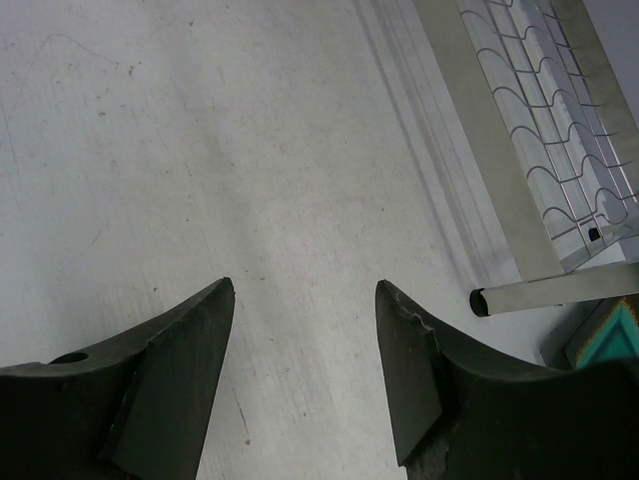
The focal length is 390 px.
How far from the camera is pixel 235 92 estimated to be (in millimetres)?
250

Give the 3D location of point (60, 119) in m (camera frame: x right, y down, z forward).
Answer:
(-0.127, -0.062, 0.190)

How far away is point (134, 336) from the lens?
3.55 inches

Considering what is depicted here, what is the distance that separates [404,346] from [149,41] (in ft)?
0.747

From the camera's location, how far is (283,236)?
0.240 metres

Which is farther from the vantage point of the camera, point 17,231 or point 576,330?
point 576,330

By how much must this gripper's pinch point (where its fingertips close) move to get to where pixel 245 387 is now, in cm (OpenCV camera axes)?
(-3.3, 5.7, 5.4)

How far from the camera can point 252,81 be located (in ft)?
0.850

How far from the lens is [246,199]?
23.4cm

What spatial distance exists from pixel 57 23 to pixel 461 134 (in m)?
0.325

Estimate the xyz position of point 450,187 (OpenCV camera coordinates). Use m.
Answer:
(0.116, -0.052, 0.345)

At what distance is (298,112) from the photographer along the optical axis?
273 mm

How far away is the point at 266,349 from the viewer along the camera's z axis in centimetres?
21.5

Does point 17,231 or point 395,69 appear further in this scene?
point 395,69

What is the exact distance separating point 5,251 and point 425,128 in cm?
31.3

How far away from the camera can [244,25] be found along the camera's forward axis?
0.268 metres

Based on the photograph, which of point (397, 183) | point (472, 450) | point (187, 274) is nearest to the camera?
point (472, 450)

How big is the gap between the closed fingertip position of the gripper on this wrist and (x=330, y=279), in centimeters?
10.2

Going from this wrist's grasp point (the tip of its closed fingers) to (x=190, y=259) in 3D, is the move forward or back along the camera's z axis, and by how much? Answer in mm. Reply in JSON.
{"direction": "forward", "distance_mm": 57}

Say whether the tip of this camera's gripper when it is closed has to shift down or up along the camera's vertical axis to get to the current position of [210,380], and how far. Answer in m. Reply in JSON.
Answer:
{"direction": "down", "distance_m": 0.025}

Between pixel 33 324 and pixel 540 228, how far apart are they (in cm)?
29.1

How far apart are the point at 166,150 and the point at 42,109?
0.191ft

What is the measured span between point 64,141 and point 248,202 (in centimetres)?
9.7

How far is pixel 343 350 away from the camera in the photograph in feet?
0.793

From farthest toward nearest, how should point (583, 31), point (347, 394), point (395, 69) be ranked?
point (583, 31), point (395, 69), point (347, 394)

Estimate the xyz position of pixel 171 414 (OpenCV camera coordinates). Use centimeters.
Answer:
(-3.4, 3.9, 9.0)

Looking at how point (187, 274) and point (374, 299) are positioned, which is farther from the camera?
point (374, 299)
